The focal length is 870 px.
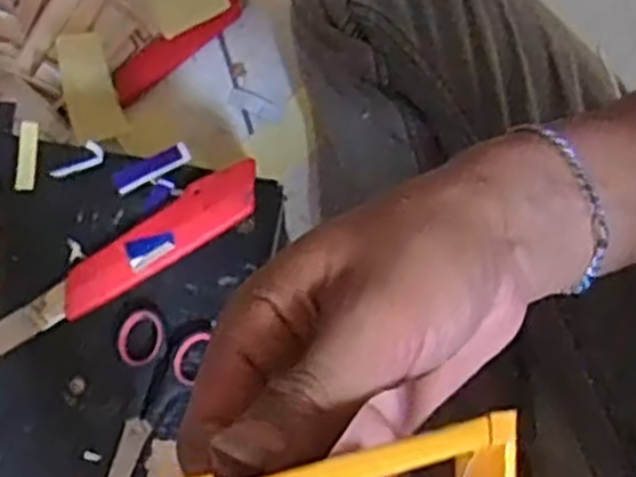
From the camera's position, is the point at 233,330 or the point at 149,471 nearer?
the point at 233,330

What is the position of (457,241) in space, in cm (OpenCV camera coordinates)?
(3.9, 0.1, 24.2)

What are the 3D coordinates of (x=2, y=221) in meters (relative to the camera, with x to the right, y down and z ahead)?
(-0.185, -0.010, 0.506)

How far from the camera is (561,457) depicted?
1.897 feet

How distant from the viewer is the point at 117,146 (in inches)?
25.71

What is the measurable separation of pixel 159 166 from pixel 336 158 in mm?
130

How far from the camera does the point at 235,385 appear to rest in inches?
8.84

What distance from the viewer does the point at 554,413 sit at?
575mm

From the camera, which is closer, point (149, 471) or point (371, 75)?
point (149, 471)

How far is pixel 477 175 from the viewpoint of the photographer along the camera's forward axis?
26.8 cm

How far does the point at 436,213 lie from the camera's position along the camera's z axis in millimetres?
244

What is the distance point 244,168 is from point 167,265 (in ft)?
0.239

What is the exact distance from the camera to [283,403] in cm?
20.9

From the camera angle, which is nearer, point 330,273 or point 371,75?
point 330,273

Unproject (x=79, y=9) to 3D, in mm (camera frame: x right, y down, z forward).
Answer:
(-189, -181, 685)

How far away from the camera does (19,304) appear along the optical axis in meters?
0.497

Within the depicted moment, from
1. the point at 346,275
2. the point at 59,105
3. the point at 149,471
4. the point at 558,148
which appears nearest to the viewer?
the point at 346,275

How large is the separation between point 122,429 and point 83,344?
0.178ft

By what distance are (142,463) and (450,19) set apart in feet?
1.047

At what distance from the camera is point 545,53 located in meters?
0.539

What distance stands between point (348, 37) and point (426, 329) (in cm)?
36.7

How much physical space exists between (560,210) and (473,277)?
0.065 m

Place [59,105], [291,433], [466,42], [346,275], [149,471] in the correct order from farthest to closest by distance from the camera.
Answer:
[59,105]
[466,42]
[149,471]
[346,275]
[291,433]
